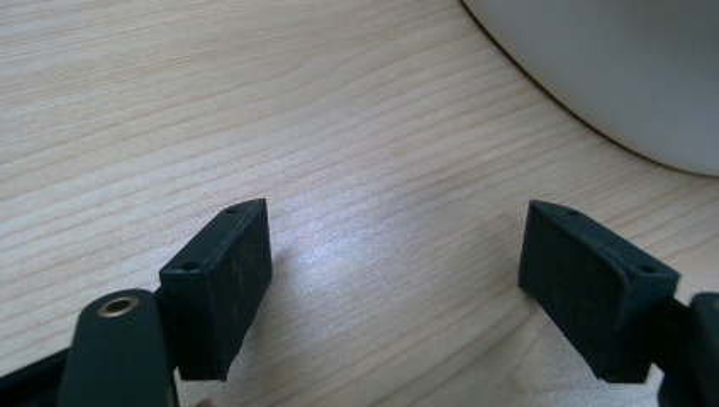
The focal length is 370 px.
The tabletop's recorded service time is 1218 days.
<question>Let me know the depth of the point at x=619, y=68. Roughly is fine. Reply in plain English.</question>
<answer>Measured from the camera, the point at x=619, y=68 is 4 in away.</answer>
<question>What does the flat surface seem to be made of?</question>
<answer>Wood or wood-look laminate</answer>
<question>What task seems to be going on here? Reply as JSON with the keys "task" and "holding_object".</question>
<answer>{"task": "unclear; the gripper is open over a surface", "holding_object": false}</answer>
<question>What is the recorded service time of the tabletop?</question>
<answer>The tabletop's recorded service time is 1218 days.</answer>
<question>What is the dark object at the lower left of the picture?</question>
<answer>A black gripper finger</answer>
<question>Out of the spot at pixel x=606, y=256 and the spot at pixel x=473, y=73, which is closer in? Reply in plain English.</question>
<answer>Of the two, the spot at pixel x=606, y=256 and the spot at pixel x=473, y=73, the one nearest the camera is the spot at pixel x=606, y=256.</answer>
